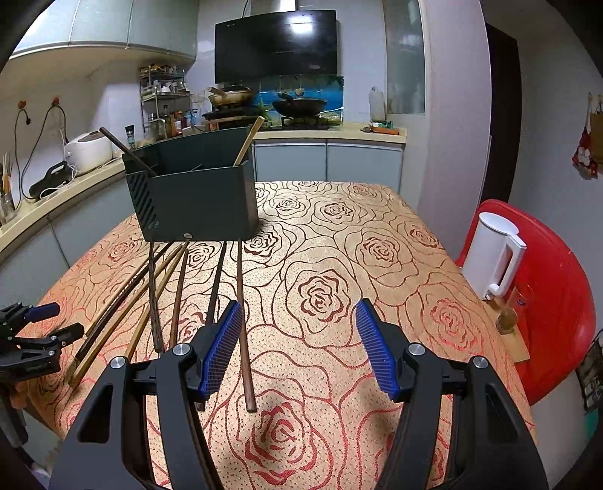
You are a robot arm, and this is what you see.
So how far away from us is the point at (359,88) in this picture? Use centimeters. 129.5
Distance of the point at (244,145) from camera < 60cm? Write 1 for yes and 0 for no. 1
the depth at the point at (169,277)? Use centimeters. 26.8
